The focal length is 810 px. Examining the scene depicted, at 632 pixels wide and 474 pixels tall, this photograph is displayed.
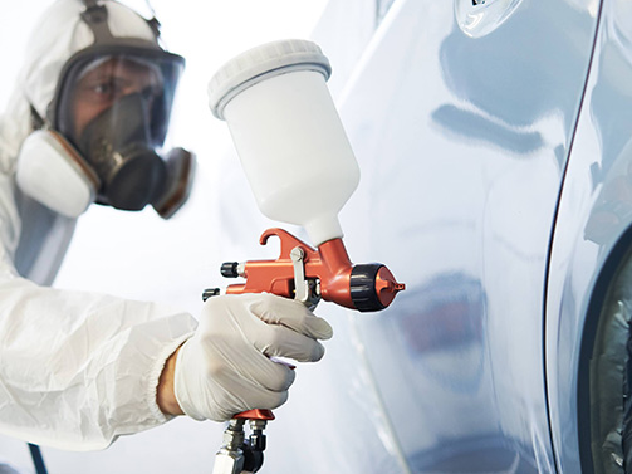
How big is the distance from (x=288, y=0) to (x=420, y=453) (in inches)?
61.3

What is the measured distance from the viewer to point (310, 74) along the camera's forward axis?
88 cm

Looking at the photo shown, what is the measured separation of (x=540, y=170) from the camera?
0.70m

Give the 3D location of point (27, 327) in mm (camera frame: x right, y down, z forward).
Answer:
(-349, 109, 952)

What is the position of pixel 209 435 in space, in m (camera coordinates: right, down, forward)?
(-0.35, 0.64, 2.59)

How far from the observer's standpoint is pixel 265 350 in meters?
0.85

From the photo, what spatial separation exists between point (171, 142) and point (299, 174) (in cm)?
114

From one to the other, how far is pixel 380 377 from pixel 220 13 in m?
1.59

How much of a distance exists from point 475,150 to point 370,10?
416 mm

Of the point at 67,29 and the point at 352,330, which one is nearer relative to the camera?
the point at 352,330

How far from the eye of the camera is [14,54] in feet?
8.31

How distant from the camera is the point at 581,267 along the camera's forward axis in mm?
653

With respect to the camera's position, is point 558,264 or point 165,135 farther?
point 165,135

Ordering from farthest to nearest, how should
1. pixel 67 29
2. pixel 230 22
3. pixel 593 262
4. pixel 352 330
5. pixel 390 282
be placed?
1. pixel 230 22
2. pixel 67 29
3. pixel 352 330
4. pixel 390 282
5. pixel 593 262

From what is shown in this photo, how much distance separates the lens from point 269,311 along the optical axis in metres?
0.84

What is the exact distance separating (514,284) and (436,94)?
235 millimetres

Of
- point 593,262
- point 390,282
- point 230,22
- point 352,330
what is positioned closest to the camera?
point 593,262

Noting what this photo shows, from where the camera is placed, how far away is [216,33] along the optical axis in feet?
7.90

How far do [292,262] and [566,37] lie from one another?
1.19 ft

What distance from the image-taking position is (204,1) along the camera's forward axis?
2437mm

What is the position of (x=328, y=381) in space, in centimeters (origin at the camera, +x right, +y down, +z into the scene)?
(2, 25, 139)

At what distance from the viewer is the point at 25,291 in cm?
101

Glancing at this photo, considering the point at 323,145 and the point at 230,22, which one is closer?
the point at 323,145
